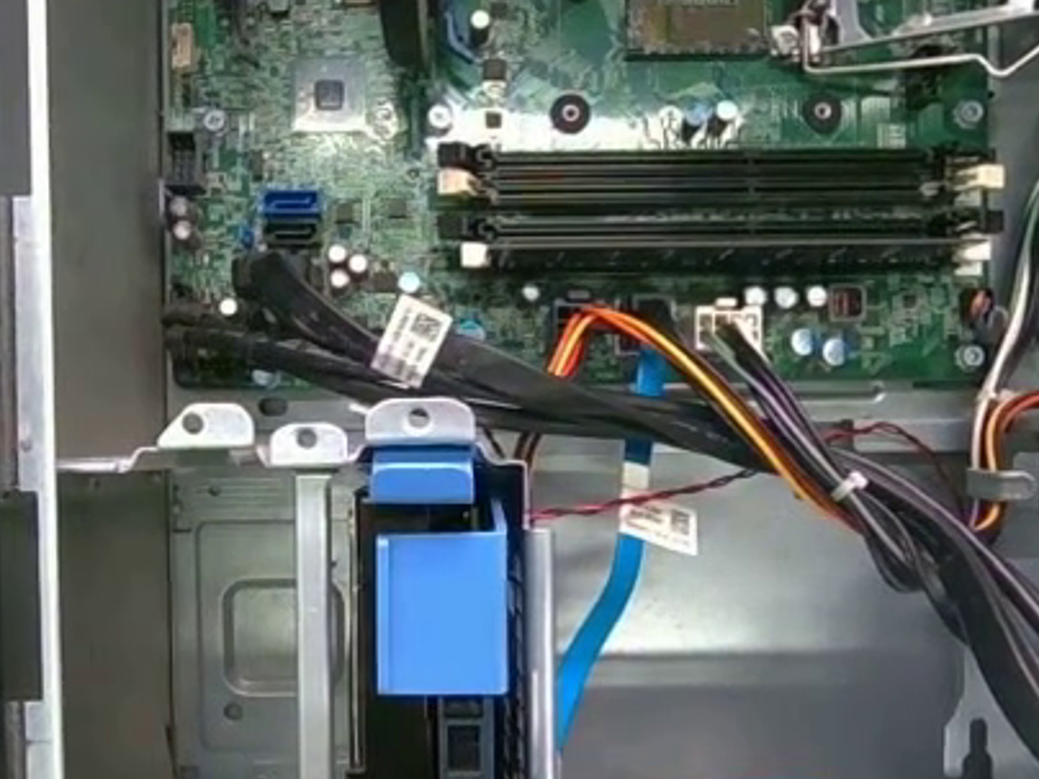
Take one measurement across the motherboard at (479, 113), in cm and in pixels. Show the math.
Real size ≈ 24.5 cm
Edge pixels: (165, 113), (988, 113)
Apparent size = 988 - 165 = 823 px
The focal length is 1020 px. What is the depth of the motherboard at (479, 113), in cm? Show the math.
Distance = focal length × real size / apparent size = 1020 × 24.5 / 823 = 30.4 cm
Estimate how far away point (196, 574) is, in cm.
31.8
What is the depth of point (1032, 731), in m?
0.205
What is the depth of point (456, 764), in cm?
17.1
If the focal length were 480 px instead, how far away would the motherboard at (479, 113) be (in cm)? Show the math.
Distance = focal length × real size / apparent size = 480 × 24.5 / 823 = 14.3 cm
